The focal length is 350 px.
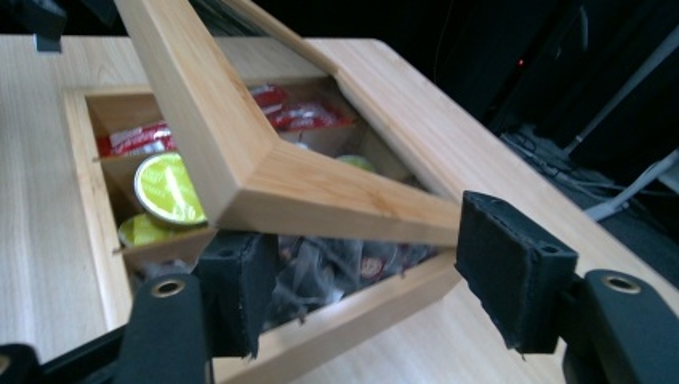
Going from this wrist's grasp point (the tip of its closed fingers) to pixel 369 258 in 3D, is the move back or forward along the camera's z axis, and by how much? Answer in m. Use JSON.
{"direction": "forward", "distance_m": 0.121}

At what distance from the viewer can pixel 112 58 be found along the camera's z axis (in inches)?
15.69

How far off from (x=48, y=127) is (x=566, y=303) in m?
0.392

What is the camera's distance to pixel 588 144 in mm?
1932

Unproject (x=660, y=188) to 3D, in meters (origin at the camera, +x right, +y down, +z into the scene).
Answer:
(1.594, -0.019, 1.713)

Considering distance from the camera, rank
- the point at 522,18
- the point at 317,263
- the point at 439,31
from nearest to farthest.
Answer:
the point at 317,263
the point at 522,18
the point at 439,31

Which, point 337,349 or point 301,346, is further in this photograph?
point 337,349

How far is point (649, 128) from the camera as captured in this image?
171.5 centimetres

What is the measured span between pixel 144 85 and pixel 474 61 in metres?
1.527

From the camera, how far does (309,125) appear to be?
30.8 cm

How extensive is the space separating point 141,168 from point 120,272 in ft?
0.230

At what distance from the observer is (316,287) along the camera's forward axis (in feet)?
0.682

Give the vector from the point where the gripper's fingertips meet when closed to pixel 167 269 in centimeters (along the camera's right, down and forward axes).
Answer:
(-10.0, 3.5, 7.2)

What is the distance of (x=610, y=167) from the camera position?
6.246ft

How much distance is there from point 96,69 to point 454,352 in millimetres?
451

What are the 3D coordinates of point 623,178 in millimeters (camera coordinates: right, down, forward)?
(1529, -72, 1853)

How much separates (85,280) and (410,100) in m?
0.456

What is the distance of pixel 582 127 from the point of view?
1.963 m

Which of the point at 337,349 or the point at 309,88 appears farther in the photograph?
the point at 309,88

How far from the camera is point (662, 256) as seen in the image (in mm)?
1595

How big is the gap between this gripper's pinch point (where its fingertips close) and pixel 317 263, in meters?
0.110

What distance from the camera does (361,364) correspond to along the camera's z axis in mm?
241

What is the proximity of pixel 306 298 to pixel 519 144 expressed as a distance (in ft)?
6.756

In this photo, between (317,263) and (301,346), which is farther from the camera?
(317,263)

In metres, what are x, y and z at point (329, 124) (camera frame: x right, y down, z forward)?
(-0.009, -0.062, 0.320)

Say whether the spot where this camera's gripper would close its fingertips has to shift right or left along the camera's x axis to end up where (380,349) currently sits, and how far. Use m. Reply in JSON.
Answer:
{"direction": "right", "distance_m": 0.021}

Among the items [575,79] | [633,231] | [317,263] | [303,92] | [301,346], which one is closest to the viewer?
[301,346]
